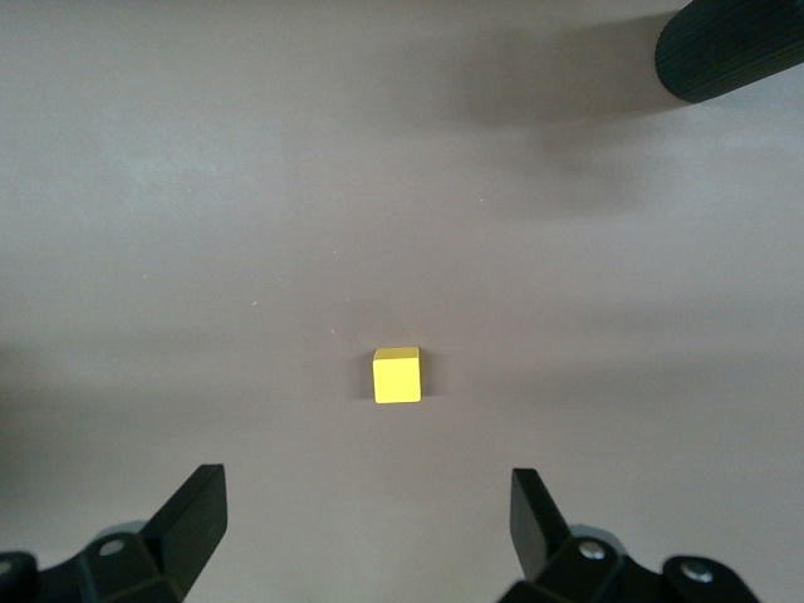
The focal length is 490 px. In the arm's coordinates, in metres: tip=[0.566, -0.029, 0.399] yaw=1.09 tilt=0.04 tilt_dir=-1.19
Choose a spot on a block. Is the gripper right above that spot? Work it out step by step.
Block: pixel (397, 376)
Where the gripper would land: (401, 304)
Gap right in the image ≈ -0.004 m
Gap up in the image ≈ -0.068 m
Image right, in the arm's axes = (cos(yaw), sin(yaw)) = (cos(1.09), sin(1.09)) = (0.462, 0.887)
Image up, in the arm's axes = (-sin(yaw), cos(yaw)) = (-0.887, 0.462)
Move = gap right · image right + gap up · image up = -0.004 · (0.462, 0.887) + (-0.068) · (-0.887, 0.462) = (0.058, -0.035) m
Goal = tip + move = (0.566, -0.029) + (0.058, -0.035) = (0.624, -0.064) m
Distance to move = √(0.058² + (-0.035)²) = 0.068 m
Lined up (within 0.02 m)? 0.068 ≥ 0.02, so no
